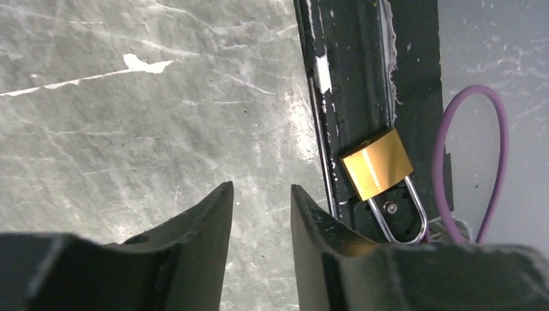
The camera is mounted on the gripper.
Which way to the padlock near (377, 164) from the tool tip, left or right?
=> right
how much further forward from the jaw tips to the padlock near (377, 164)
Report lengths in millimeters. A rough figure will do.
=> 71mm
